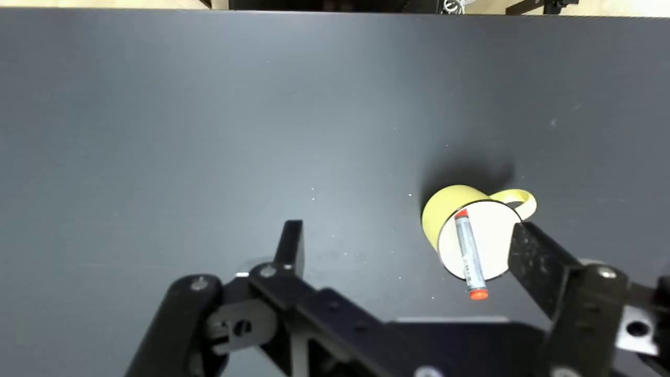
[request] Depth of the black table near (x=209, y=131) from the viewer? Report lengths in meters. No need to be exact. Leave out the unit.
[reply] 0.45
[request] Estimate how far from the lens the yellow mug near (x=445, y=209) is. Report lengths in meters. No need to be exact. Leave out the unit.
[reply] 0.43
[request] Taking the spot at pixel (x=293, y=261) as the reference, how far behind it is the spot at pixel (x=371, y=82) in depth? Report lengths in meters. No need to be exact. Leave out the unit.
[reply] 0.32
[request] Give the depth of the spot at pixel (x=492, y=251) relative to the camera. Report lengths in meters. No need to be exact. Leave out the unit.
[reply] 0.44
